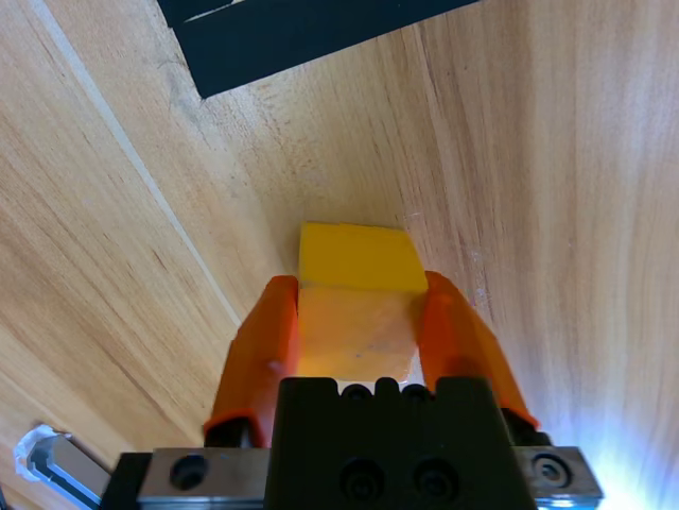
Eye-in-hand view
what is distance of the spot at 142,490 to the camera
Give it in meters. A rough figure will do.
Answer:
roughly 0.07 metres
How far into the scene is the spot at 163,267, counting from the camera (meters)? A rough figure will do.
Answer:
roughly 0.16 metres
The spot at 77,86 from the spot at 316,19, distance (meters)? A rough figure will do.
Answer:
roughly 0.07 metres
From the camera, how far is the spot at 629,172 (meters)? A rough figure will do.
Answer:
roughly 0.15 metres
What's the straight distance from the spot at 163,267 over to the spot at 142,490 (meters)? A rough figure will do.
Answer:
roughly 0.10 metres
Compute the depth of the spot at 180,429 in camera coordinates. Give it in meters. A rough figure will do.
Answer:
roughly 0.21 metres
